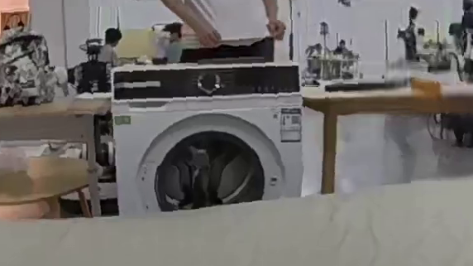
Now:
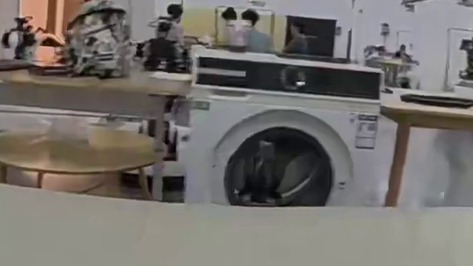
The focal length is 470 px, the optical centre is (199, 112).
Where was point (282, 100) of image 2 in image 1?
[201, 105]
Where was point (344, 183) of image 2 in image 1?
[275, 179]
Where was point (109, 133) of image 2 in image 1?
[49, 161]
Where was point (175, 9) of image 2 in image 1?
[113, 33]
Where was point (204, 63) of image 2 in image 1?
[120, 78]
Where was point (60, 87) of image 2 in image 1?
out of view
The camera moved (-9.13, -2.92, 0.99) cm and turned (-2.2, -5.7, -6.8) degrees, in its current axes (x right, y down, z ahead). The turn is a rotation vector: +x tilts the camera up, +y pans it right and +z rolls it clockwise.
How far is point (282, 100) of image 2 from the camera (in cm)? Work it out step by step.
Match in image 1: (201, 105)
Lens distortion: small
Without the rotation = (201, 105) rotated by (2.2, 5.7, 6.8) degrees = (250, 90)
Shift in x = 250 - 282 = -32 px
Pixels from centre = 250 - 199 = 51 px
Depth = (focal length × move right - pixels from centre × move ahead) / shift = (470 × (-9.13) - 51 × 0.99) / (-32) = (-4291.1 - 50.49) / (-32) = -4341.59 / (-32) = 135.7 cm
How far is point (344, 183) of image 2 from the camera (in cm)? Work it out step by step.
Match in image 1: (275, 179)
Lens distortion: too large to triangulate
Depth ≈ 143.4 cm
